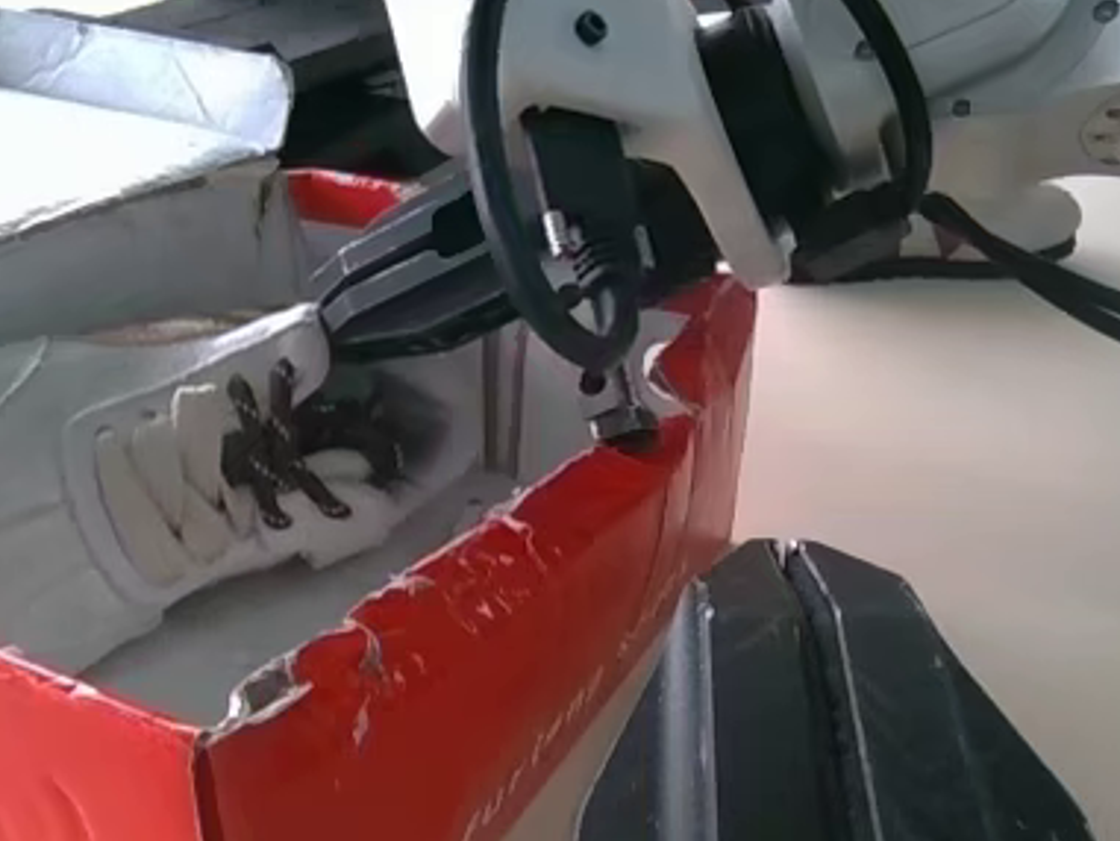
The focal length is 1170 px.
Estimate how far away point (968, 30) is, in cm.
20.8
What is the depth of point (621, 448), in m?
0.18
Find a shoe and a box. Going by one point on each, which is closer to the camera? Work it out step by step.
Shoe: at (45, 492), depth ~ 18.3 cm
Box: at (271, 730), depth ~ 11.2 cm
Depths: 11.2 < 18.3
Answer: box
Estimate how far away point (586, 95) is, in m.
0.17
